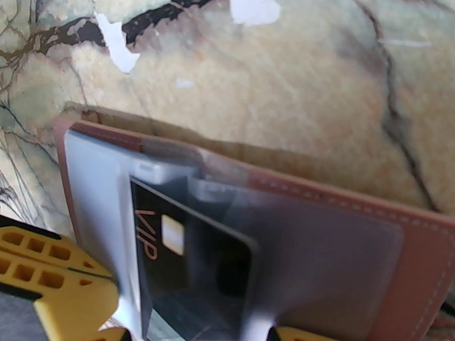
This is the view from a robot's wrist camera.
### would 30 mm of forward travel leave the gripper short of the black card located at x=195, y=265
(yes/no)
no

